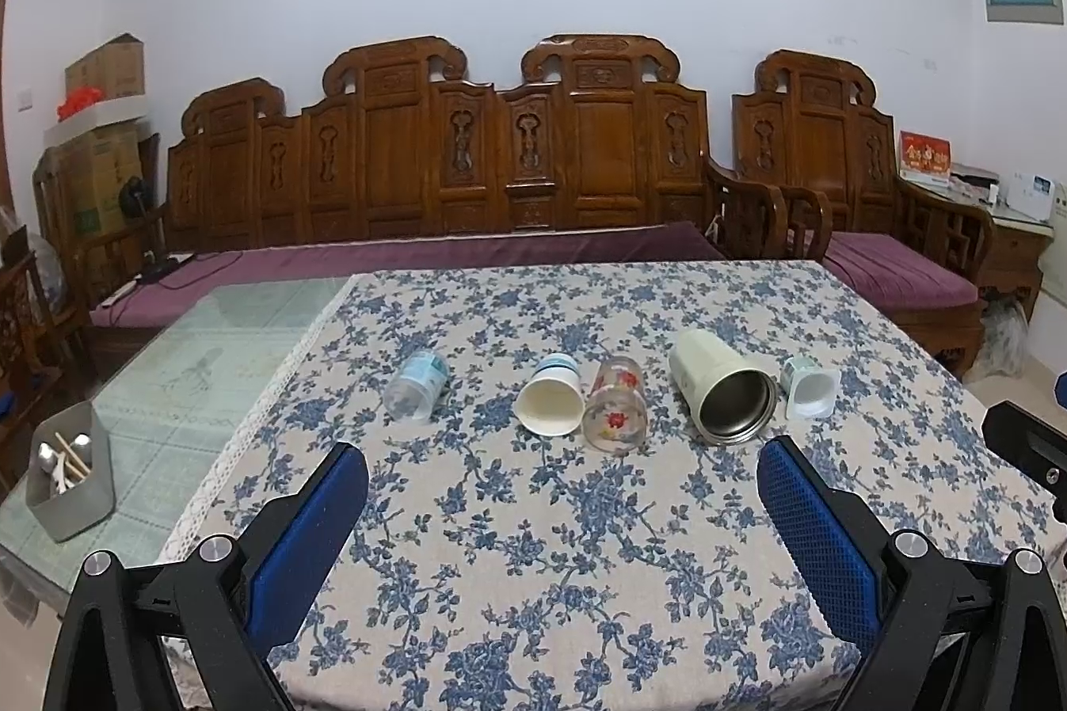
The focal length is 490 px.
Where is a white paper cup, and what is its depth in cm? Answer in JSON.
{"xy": [549, 403], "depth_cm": 49.5}
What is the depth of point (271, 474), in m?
0.42
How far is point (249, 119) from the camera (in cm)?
144.1
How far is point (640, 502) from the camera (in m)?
0.42
